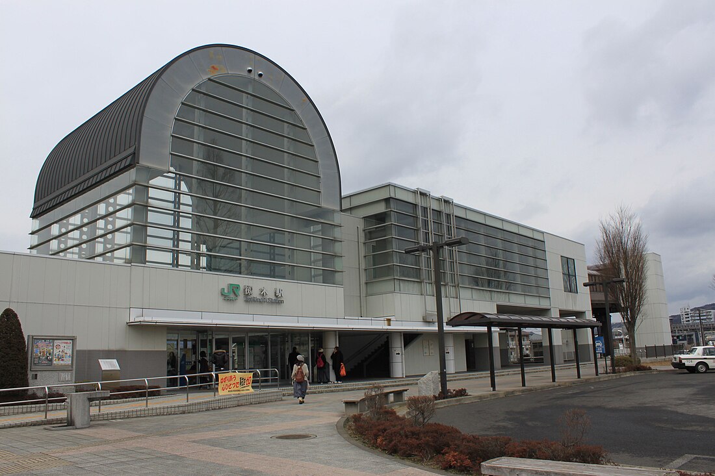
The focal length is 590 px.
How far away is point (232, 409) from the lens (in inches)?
763

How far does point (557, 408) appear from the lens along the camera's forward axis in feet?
56.9

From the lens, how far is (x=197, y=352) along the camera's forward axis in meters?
26.8

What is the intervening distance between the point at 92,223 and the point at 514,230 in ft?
116

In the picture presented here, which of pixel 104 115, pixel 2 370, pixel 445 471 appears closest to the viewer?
pixel 445 471

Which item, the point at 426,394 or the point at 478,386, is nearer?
the point at 426,394

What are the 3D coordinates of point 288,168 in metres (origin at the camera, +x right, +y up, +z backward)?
(-3.97, 3.99, -33.59)

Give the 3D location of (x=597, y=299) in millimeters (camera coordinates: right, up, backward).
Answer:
(30683, -7889, -74812)

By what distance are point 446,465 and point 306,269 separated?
950 inches

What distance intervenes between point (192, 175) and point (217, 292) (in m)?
5.91

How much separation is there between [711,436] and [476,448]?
5.34 metres

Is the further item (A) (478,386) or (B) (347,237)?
(B) (347,237)

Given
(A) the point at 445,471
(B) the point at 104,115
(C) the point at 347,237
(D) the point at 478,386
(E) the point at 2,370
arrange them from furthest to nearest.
(C) the point at 347,237 → (B) the point at 104,115 → (D) the point at 478,386 → (E) the point at 2,370 → (A) the point at 445,471

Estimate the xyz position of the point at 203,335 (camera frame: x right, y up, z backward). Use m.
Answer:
(-7.15, -4.51, -27.11)

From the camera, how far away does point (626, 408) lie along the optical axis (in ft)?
54.4

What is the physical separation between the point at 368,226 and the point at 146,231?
56.9 ft

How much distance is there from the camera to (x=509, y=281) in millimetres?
48844

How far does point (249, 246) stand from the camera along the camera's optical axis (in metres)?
29.9

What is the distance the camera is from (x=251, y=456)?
1016cm

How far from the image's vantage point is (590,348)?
60531 mm

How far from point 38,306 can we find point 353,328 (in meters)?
15.4

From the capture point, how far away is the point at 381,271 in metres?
38.8

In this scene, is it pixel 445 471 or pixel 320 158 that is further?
pixel 320 158
